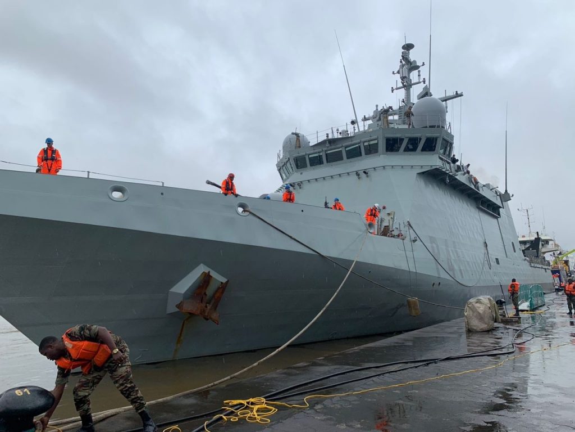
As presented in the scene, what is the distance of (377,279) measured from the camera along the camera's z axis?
9656 mm

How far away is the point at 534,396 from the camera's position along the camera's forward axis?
441 centimetres

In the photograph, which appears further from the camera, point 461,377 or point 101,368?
point 461,377

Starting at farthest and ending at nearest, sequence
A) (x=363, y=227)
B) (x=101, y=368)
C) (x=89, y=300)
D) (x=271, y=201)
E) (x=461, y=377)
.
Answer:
1. (x=363, y=227)
2. (x=271, y=201)
3. (x=89, y=300)
4. (x=461, y=377)
5. (x=101, y=368)

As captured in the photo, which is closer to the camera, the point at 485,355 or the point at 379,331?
the point at 485,355

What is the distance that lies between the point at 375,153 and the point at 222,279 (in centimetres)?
732

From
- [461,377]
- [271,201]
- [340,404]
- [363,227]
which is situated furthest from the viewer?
[363,227]

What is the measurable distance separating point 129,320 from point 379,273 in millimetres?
5708

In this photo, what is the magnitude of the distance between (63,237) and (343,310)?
612 centimetres

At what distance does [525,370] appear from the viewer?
562cm

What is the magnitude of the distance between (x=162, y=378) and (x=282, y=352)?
296cm

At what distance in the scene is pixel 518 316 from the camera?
39.4ft

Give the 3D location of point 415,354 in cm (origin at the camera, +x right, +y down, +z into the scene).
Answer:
(223, 242, 697)

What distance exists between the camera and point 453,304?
43.6ft

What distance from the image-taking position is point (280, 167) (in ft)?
49.5

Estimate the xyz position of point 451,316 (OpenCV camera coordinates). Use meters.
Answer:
(5.58, 3.40, 13.54)

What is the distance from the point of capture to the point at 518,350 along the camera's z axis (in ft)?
23.2

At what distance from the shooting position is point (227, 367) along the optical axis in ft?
23.8

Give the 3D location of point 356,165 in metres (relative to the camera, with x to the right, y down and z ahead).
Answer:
(2.20, -1.59, 12.62)

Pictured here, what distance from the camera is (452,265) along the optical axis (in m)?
12.8

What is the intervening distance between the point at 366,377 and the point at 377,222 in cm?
584

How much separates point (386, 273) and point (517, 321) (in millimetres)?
4413

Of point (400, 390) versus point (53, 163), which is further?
point (53, 163)
